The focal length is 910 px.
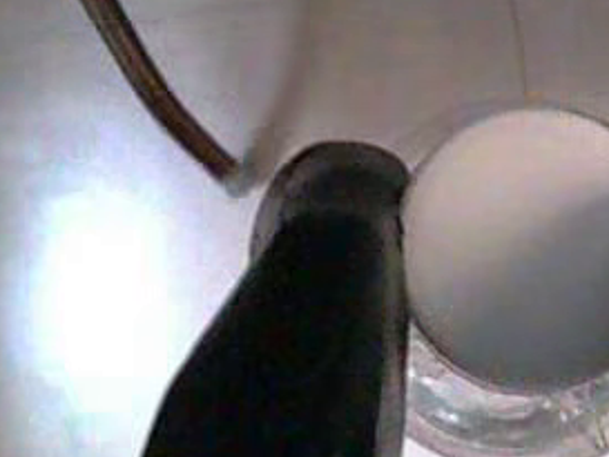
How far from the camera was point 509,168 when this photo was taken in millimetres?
84

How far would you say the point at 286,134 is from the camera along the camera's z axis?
0.675m

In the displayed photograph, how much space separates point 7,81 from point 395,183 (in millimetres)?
740

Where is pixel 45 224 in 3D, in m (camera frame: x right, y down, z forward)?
(-0.210, -0.006, 0.801)

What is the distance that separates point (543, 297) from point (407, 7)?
57.7 centimetres

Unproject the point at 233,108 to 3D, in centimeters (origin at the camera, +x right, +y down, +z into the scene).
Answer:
(-5.1, -8.8, 68.0)

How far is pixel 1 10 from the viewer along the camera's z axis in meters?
0.744

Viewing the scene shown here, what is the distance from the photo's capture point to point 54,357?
85.3 cm

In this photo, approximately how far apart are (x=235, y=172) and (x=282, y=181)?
0.584 m

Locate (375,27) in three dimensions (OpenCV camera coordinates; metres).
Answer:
(0.050, -0.144, 0.646)

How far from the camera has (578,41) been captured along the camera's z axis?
1.973 ft

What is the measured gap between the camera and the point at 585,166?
0.272ft

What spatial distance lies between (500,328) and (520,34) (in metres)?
0.565

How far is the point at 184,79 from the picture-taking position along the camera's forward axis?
0.683m

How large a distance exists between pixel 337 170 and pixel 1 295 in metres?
0.806

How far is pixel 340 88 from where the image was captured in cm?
66.5

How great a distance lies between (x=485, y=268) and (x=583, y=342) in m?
0.011

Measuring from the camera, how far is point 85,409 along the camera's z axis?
875mm
